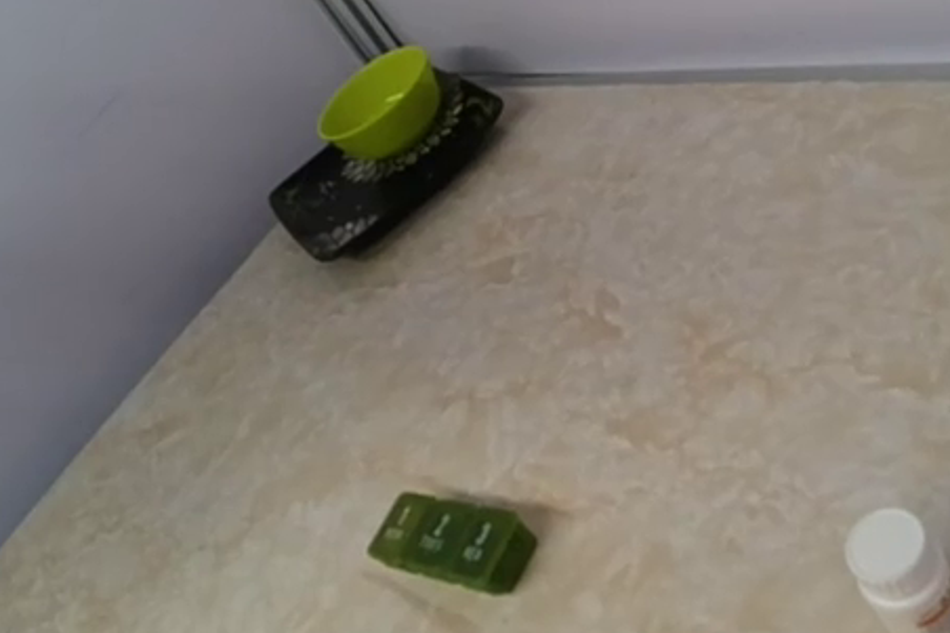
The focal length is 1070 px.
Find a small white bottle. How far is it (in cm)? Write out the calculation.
Position in the image: (900, 566)
Edge pixels: (870, 602), (944, 559)
Size in pixels = sqrt((944 - 870)^2 + (602 - 559)^2) = 86 px
Real size ≈ 3.0 cm
Depth = focal length * real size / size in pixels = 1070 * 3.0 / 86 = 37.3 cm
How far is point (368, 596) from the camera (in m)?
0.55
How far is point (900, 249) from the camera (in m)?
0.54
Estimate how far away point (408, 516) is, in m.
0.54
